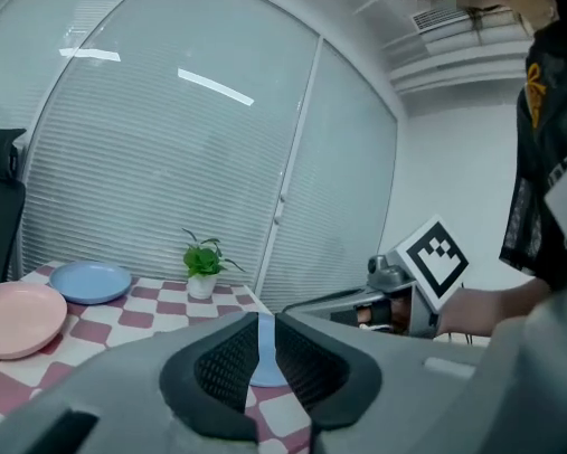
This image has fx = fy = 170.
[INFO] depth of pixel x=273, y=248 (meters): 0.801
[INFO] depth of pixel x=399, y=117 (meters): 1.436
[INFO] depth of pixel x=197, y=148 (meters): 0.564
